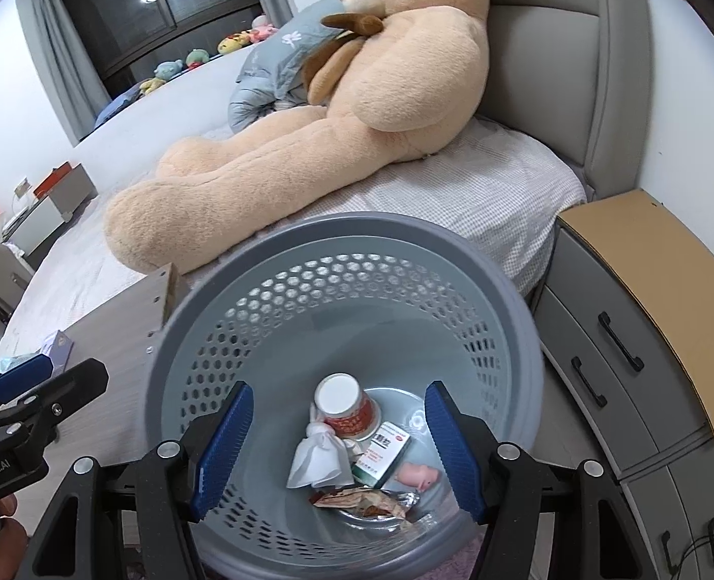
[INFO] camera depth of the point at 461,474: 0.075 m
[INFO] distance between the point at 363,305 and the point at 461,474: 0.238 m
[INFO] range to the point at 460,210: 0.469 m
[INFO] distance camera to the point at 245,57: 1.236 m
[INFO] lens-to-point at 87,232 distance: 0.923 m
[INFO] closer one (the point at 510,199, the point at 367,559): the point at 367,559
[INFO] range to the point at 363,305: 0.309 m
